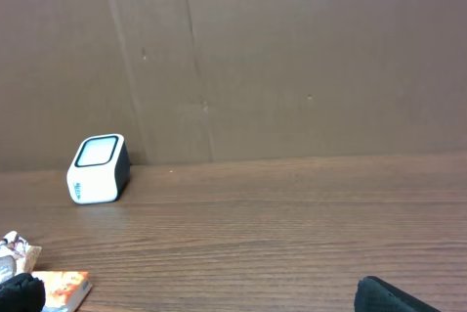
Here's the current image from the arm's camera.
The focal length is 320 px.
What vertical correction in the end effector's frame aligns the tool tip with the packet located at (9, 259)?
19.0 cm down.
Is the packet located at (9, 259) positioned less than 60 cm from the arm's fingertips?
Yes.
